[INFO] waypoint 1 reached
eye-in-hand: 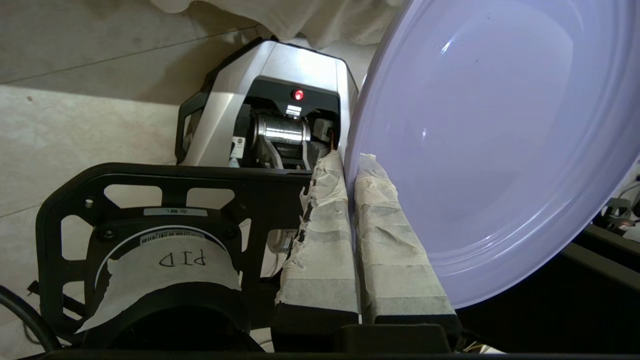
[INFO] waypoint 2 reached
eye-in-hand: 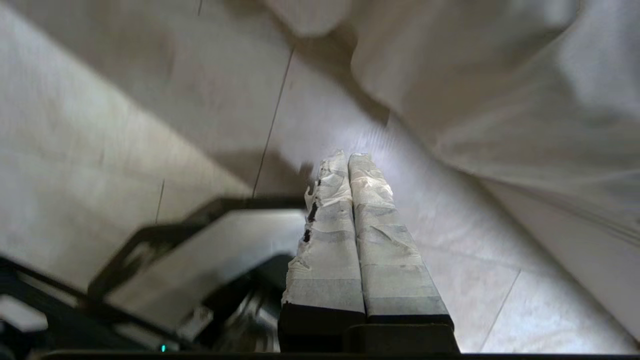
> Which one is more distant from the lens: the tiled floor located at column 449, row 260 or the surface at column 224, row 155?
the tiled floor located at column 449, row 260
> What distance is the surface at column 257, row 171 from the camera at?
roughly 68.6 cm
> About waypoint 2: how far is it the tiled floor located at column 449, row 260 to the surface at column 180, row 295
roughly 62.2 cm
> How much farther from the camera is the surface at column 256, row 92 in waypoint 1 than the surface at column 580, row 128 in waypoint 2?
56.5 cm
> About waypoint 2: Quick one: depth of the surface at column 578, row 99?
roughly 24.3 cm
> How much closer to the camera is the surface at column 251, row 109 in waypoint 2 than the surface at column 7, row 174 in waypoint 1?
22.2 cm
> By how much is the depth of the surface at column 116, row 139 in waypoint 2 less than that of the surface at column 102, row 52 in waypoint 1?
22.8 cm
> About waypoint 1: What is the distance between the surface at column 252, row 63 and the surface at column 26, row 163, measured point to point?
roughly 68.3 cm
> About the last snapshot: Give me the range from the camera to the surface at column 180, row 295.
roughly 47.6 cm
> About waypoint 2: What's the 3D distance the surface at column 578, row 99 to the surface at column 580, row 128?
roughly 3.3 cm
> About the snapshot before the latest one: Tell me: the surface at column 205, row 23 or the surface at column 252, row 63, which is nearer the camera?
the surface at column 252, row 63
